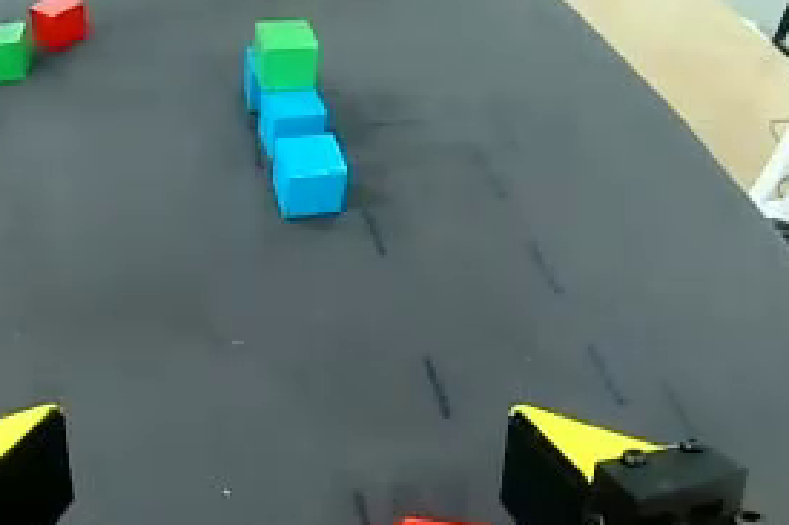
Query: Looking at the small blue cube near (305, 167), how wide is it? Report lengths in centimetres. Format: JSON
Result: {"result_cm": 4}
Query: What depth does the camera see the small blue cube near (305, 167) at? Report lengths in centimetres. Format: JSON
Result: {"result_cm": 29}
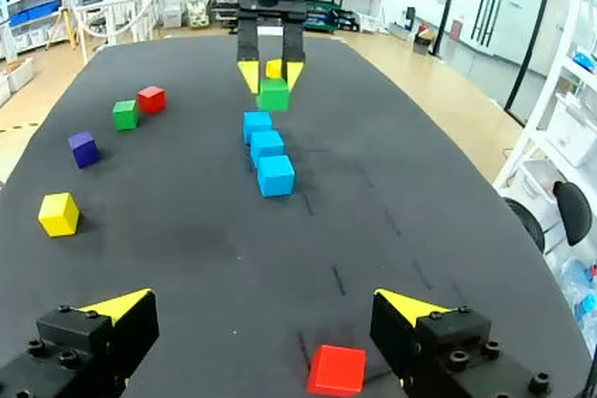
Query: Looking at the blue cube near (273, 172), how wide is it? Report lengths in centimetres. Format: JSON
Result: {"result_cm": 4}
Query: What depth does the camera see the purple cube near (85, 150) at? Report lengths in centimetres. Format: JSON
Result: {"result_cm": 30}
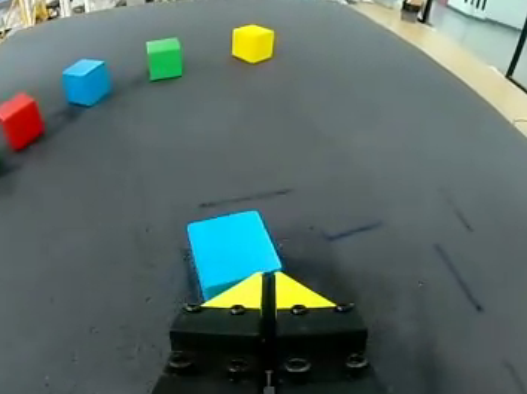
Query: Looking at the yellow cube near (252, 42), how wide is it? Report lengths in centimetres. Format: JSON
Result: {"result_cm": 4}
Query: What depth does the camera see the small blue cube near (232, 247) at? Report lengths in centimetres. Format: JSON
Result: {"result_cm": 11}
